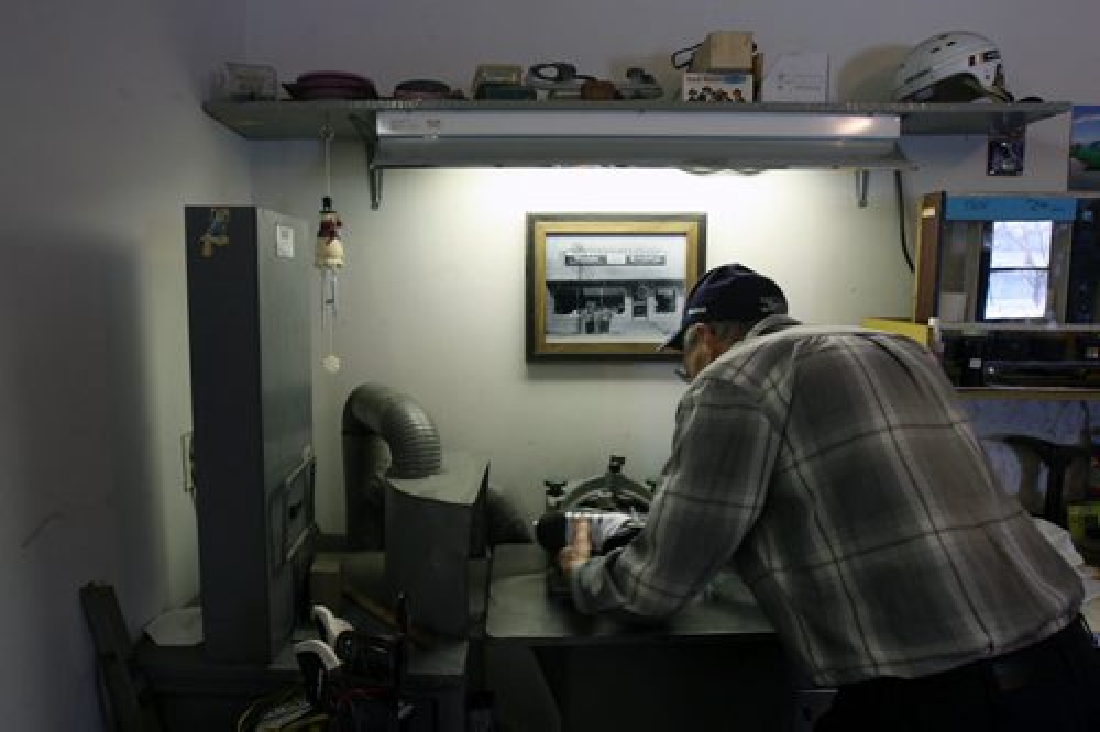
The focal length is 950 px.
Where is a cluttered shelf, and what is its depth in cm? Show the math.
Position in the image: (621, 132)
Opposite edges: (205, 106), (1070, 106)
Size in pixels = 1070 - 205 = 865 px
Actual size ~ 208.0 cm
Depth = focal length * actual size / size in pixels = 950 * 208.0 / 865 = 228.4 cm
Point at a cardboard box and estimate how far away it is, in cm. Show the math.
Position in the image: (718, 86)
Opposite edges: (680, 86), (753, 89)
Size in pixels = sqrt((753 - 680)**2 + (89 - 86)**2) = 73 px
Actual size ~ 17.4 cm
Depth = focal length * actual size / size in pixels = 950 * 17.4 / 73 = 226.4 cm
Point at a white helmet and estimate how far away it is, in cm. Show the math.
Position in the image: (951, 71)
Opposite edges: (896, 78), (1002, 67)
Size in pixels = sqrt((1002 - 896)**2 + (78 - 67)**2) = 107 px
Actual size ~ 26.0 cm
Depth = focal length * actual size / size in pixels = 950 * 26.0 / 107 = 230.8 cm
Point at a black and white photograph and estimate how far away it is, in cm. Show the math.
Position in the image: (610, 282)
Opposite edges: (529, 315), (702, 247)
Size in pixels = sqrt((702 - 529)**2 + (315 - 247)**2) = 186 px
Actual size ~ 51.7 cm
Depth = focal length * actual size / size in pixels = 950 * 51.7 / 186 = 264.1 cm
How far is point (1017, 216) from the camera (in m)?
2.382
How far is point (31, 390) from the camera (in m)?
1.715
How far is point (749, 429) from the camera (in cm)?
178.3
